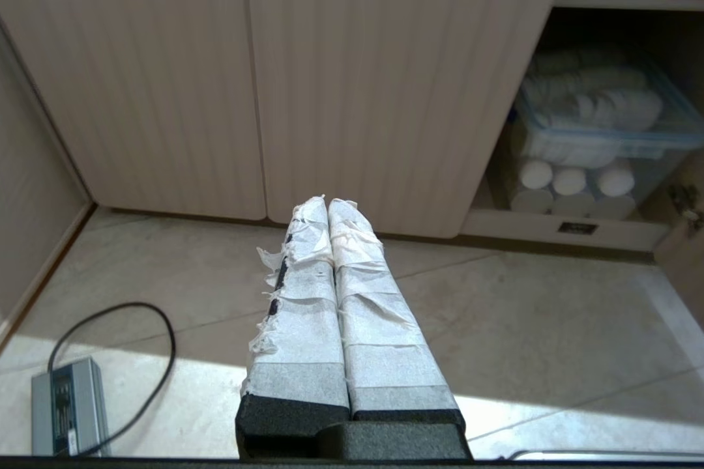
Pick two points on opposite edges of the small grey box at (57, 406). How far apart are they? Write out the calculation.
Actual size: about 11.5 cm
Edge pixels: (32, 407), (103, 405)
Apparent size = sqrt((103 - 32)^2 + (407 - 405)^2) = 71 px
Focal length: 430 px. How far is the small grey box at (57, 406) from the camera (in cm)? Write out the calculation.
Depth = focal length * actual size / apparent size = 430 * 11.5 / 71 = 69.6 cm
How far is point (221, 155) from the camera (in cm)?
85.1
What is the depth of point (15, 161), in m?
0.830
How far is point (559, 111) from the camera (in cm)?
81.2
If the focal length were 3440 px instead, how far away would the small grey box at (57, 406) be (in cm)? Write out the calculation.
Depth = focal length * actual size / apparent size = 3440 * 11.5 / 71 = 557.2 cm
